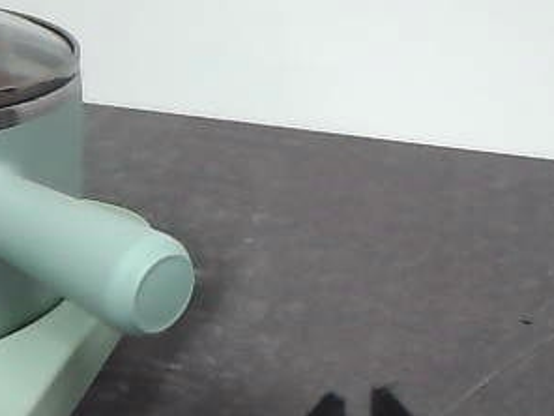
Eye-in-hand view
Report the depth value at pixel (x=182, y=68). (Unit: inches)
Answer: It's about 29.0 inches away.
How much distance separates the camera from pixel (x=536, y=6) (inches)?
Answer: The depth is 26.0 inches.
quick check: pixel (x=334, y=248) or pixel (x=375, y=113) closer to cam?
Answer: I'd say pixel (x=334, y=248).
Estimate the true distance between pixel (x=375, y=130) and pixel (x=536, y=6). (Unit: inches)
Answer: 6.6 inches
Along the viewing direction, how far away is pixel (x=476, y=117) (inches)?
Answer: 27.7 inches, roughly.
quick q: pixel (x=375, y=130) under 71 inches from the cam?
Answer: yes
